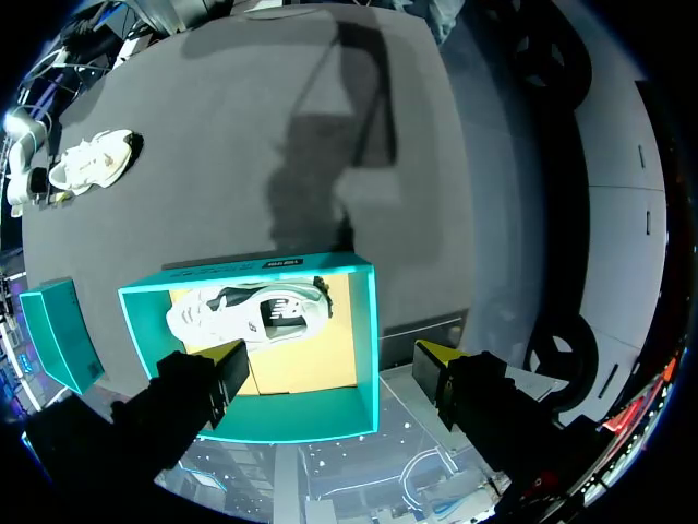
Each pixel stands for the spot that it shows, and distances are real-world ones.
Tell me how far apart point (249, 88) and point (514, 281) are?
1.655 metres

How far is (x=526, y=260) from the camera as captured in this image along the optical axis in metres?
1.211

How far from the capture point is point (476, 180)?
1.069m

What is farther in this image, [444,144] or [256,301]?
[444,144]

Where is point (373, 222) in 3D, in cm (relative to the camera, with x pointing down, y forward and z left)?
(-6.9, 39.9, -5.6)

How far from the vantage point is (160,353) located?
293 mm

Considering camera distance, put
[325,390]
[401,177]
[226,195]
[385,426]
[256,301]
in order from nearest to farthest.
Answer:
1. [256,301]
2. [226,195]
3. [401,177]
4. [325,390]
5. [385,426]

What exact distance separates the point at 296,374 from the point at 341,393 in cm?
10.2

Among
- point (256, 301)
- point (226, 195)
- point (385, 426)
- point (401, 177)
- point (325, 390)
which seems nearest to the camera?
point (256, 301)

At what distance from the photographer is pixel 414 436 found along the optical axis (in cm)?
51.0

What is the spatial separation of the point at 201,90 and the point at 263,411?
653 mm

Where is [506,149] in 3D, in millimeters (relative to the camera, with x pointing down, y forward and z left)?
(-724, 1076, -1064)

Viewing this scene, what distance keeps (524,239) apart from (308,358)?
1.530m

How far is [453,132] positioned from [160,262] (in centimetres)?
65.0

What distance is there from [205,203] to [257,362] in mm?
316

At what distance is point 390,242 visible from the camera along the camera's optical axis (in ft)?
1.346

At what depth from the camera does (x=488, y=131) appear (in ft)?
3.417

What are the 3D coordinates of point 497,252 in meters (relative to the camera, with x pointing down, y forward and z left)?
(-0.052, 1.158, -0.937)

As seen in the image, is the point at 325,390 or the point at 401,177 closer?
the point at 401,177

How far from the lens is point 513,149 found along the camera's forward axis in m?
1.084

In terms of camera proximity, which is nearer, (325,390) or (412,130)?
(412,130)

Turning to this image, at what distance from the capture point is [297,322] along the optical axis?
13.77 inches

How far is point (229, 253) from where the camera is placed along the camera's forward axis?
1.213ft
